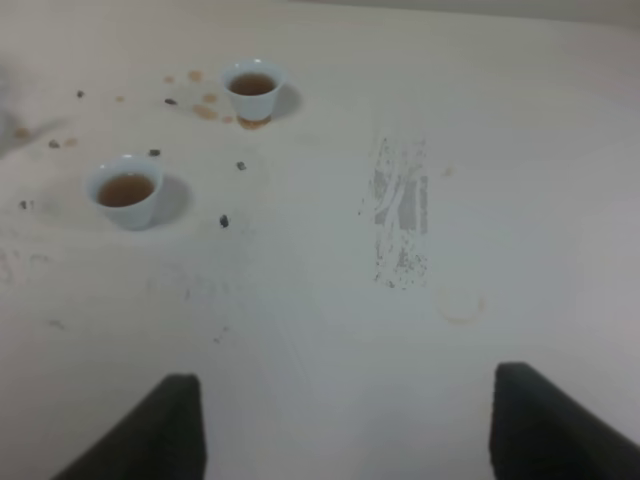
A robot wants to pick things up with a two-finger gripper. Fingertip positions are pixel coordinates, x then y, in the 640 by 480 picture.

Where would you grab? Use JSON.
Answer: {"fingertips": [[83, 219], [179, 191]]}

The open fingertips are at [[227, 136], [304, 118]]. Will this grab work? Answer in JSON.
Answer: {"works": false, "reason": "slips"}

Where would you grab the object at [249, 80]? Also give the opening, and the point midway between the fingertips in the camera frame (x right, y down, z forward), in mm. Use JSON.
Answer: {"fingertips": [[214, 102], [295, 99]], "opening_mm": 90, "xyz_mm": [-73, -137, 563]}

